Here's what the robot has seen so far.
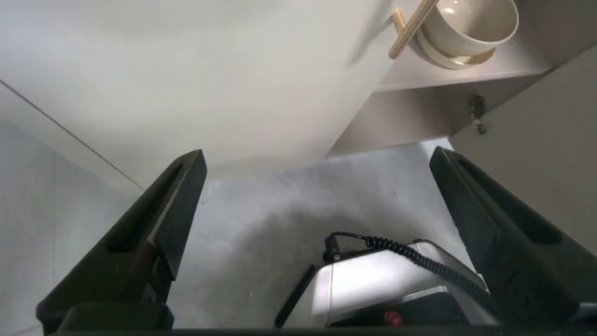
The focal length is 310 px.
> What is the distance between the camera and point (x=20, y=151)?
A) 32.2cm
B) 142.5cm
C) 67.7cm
A) 32.2cm
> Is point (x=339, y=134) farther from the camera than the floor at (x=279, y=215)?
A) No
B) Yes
A) No
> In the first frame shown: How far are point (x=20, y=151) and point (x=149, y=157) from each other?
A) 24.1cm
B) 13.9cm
B) 13.9cm
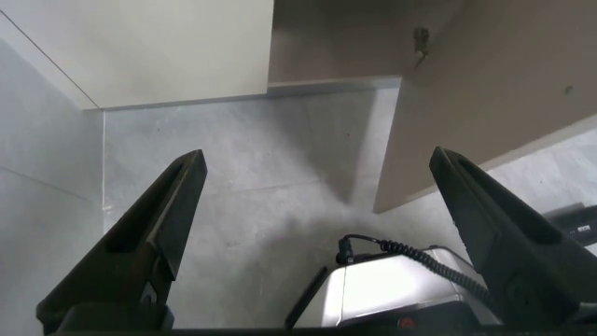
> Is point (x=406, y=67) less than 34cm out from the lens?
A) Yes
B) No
B) No
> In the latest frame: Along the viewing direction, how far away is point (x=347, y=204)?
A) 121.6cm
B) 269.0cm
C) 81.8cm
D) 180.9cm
C) 81.8cm
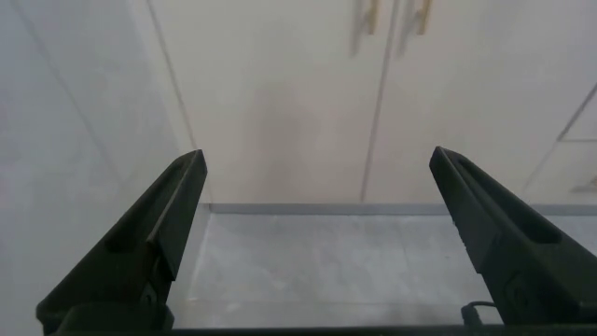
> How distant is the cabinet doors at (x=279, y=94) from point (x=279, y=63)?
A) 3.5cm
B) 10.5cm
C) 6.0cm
C) 6.0cm
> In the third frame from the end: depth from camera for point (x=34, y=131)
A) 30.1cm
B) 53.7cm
A) 30.1cm
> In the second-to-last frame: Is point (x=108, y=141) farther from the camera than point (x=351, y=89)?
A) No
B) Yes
A) No
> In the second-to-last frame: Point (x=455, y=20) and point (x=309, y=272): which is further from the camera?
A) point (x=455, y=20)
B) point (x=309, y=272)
B) point (x=309, y=272)
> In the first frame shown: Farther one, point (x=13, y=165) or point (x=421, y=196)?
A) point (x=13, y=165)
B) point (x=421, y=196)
B) point (x=421, y=196)
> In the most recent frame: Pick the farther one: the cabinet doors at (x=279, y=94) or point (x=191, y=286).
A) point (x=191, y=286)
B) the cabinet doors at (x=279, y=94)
A) point (x=191, y=286)
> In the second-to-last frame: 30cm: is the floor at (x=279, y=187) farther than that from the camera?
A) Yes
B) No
A) Yes
